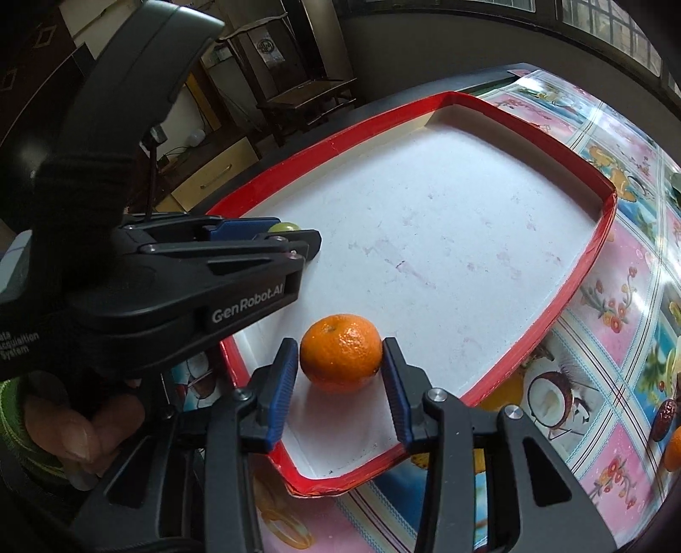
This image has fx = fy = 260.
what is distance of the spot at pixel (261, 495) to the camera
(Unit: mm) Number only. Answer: 102
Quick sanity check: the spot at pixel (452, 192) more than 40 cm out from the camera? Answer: nope
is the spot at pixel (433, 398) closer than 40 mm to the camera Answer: nope
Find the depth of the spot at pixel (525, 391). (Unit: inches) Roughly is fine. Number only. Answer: 4
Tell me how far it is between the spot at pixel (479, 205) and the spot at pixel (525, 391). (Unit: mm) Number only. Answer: 126
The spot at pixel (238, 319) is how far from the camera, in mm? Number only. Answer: 73
